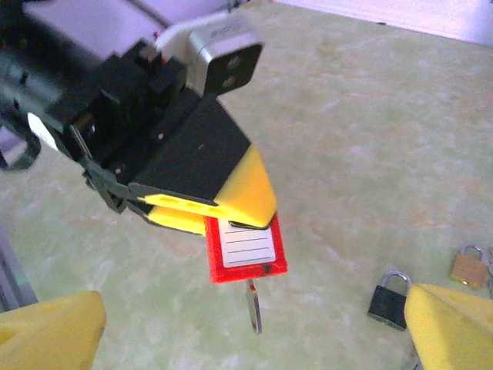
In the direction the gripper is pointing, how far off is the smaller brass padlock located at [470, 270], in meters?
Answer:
0.146m along the approach axis.
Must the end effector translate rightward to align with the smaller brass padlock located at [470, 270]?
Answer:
Yes
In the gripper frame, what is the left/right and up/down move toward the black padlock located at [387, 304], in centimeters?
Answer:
The gripper should go 12.2cm right and 13.4cm down.
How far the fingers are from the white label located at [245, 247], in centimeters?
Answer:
roughly 5.9cm
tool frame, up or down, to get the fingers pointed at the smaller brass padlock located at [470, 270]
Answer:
Shift down.
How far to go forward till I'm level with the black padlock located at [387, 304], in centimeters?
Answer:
Looks like 12.7cm.
